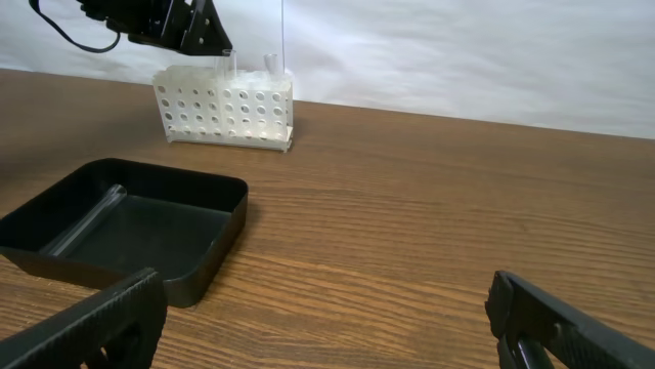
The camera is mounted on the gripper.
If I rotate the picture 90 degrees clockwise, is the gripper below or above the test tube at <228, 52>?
below

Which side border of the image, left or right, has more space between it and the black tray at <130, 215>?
right

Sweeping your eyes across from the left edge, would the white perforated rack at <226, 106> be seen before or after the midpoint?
before

